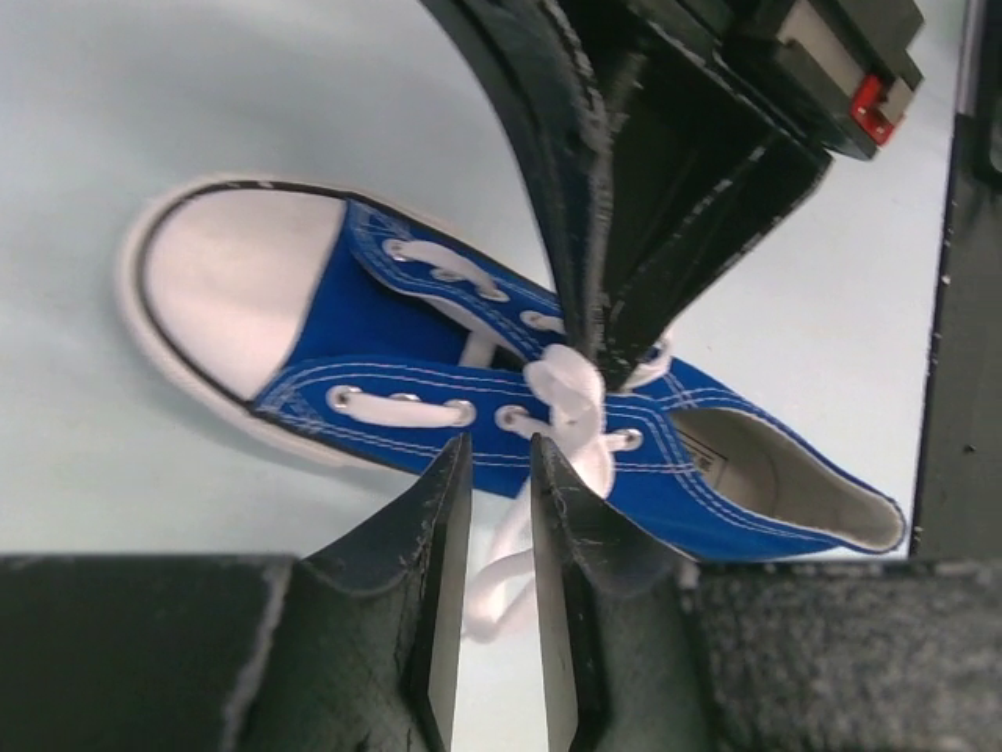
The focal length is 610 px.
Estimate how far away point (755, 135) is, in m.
0.13
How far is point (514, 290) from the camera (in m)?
0.20
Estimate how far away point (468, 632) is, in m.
0.23
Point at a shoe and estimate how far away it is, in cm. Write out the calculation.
Position in the image: (315, 312)
Edges: (126, 247), (901, 538)
Size in pixels = √((901 − 126)² + (538 − 247)²) = 828 px
Real size ≈ 25.0 cm
Distance from the camera = focal length × real size / size in pixels = 610 × 25.0 / 828 = 18.4 cm
